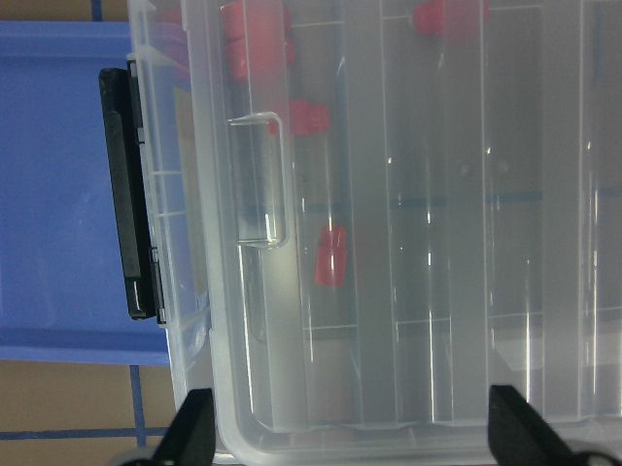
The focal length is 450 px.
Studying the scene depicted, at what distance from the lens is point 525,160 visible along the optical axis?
1.482ft

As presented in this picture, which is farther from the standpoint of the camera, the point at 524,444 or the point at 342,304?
the point at 342,304

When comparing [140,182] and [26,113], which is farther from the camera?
[26,113]

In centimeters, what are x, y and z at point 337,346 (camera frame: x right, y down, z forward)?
(2.6, 11.8, 47.9)

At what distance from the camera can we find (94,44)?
1.435 ft

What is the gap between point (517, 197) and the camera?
45.6cm

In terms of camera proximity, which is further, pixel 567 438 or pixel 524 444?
pixel 567 438

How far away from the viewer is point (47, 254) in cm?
47.4

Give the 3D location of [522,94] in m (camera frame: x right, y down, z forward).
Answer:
(0.206, -0.138, 0.444)

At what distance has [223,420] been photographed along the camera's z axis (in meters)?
0.324

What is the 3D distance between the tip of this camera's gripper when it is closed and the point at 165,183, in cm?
20.1

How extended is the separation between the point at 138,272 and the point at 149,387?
8.72 inches

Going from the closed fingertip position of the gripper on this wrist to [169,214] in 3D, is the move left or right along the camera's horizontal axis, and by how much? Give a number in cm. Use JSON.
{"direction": "left", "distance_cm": 10.9}

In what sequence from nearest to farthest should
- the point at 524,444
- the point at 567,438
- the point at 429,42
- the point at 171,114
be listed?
the point at 524,444
the point at 171,114
the point at 567,438
the point at 429,42

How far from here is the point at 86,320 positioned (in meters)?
0.481

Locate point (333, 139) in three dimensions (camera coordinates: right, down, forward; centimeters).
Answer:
(2.0, -9.6, 45.2)

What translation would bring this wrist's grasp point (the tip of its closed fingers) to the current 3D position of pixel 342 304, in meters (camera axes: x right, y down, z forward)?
(0.018, 0.016, 0.313)

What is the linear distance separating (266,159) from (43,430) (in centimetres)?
39.1

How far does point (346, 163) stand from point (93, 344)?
0.324m

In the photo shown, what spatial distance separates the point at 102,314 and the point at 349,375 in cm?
27.1

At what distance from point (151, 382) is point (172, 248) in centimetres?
25.2

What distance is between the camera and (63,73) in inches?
17.77

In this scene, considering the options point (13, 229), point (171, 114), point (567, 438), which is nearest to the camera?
point (171, 114)

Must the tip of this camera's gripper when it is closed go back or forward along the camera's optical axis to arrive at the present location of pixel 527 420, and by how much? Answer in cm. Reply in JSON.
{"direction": "back", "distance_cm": 3.9}

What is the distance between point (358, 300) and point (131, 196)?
0.828 ft

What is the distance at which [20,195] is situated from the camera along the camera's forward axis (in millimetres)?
467

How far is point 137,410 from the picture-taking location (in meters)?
0.493
